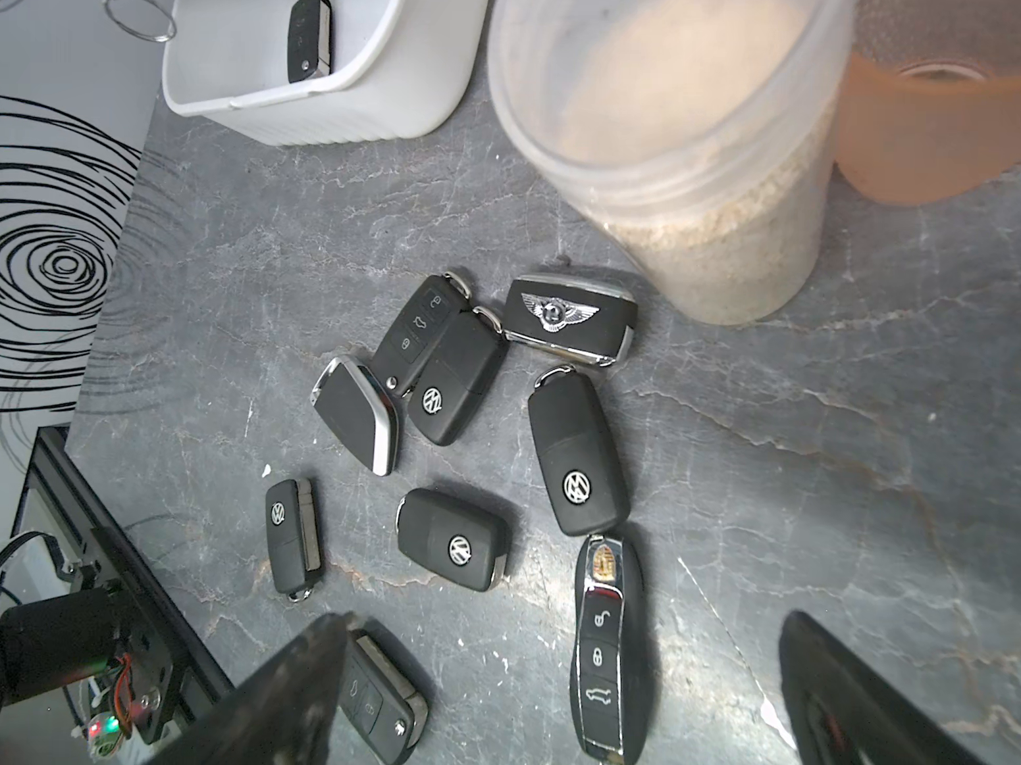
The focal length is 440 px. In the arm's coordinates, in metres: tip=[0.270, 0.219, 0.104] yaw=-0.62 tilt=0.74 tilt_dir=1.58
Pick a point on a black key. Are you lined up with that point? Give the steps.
Black key: pixel (378, 702)
Going straight down, the gripper lands at: (680, 531)
Gap right in the image ≈ -0.151 m
Gap up in the image ≈ -0.092 m
Image right, in the arm's axes = (cos(yaw), sin(yaw)) = (cos(-0.62), sin(-0.62)) = (0.814, -0.581)
Image up, in the arm's axes = (-sin(yaw), cos(yaw)) = (0.581, 0.814)
Move = gap right × image right + gap up × image up = -0.151 × (0.814, -0.581) + (-0.092) × (0.581, 0.814) = (-0.176, 0.013) m
New position = tip + move = (0.270, 0.219) + (-0.176, 0.013) = (0.094, 0.232) m
Length of the move = √((-0.176)² + 0.013²) = 0.176 m
Lined up (within 0.02 m)? 0.176 ≥ 0.02, so no
